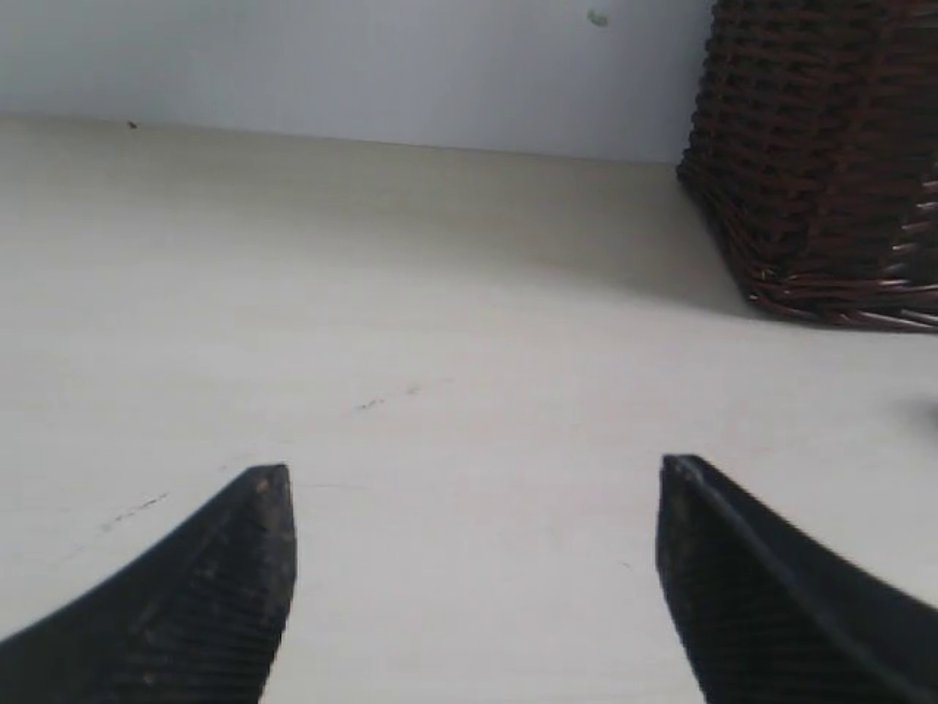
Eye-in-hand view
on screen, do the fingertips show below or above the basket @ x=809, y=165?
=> below
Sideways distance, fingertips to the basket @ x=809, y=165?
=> right 21.1 cm
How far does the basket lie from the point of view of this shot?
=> 45.1 cm
